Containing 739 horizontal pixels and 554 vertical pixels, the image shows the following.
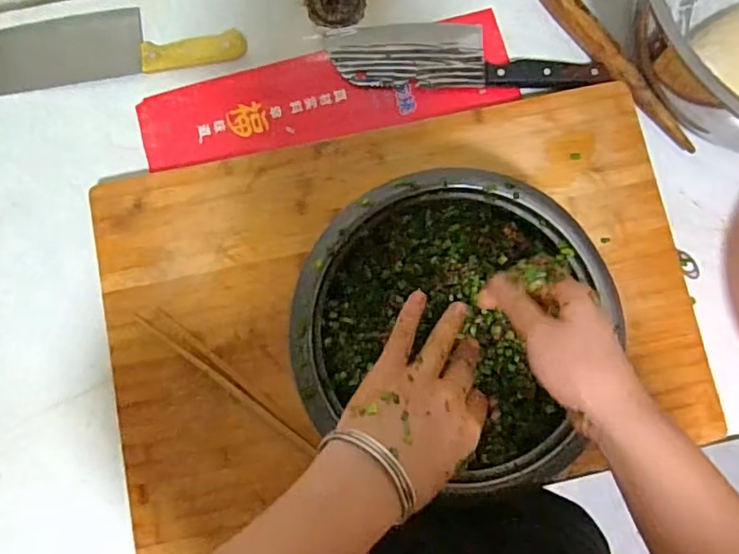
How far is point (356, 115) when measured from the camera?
2.022 feet

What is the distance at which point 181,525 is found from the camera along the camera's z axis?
0.566m

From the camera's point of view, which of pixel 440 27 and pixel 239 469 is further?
pixel 440 27

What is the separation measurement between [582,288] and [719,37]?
1.343 feet

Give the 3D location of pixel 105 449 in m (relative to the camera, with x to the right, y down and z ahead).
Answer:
(-0.263, 0.171, 0.602)

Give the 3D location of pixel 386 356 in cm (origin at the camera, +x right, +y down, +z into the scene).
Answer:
(1.1, 4.9, 36.5)

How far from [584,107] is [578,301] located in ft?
1.070

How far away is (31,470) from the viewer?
60.7 centimetres

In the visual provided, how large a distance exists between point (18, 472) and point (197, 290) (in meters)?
0.259

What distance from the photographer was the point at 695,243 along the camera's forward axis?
60.3cm

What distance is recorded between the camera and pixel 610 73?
0.599 m

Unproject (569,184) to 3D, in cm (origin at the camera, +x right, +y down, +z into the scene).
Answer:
(20.5, -9.5, 58.2)

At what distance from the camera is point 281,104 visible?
0.625 metres

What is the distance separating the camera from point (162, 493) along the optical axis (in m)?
0.570

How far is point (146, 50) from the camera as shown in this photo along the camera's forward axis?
62.2cm

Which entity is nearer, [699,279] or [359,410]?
[359,410]

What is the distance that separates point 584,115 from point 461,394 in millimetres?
373

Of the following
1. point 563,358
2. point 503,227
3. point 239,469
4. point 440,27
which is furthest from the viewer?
point 440,27

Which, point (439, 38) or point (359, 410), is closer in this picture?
point (359, 410)

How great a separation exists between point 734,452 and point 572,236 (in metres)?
1.118

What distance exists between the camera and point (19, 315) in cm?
61.7

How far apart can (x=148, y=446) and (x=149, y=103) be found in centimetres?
35.7

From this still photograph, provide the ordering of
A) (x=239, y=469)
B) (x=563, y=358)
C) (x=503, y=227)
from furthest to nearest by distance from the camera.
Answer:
(x=239, y=469) → (x=503, y=227) → (x=563, y=358)
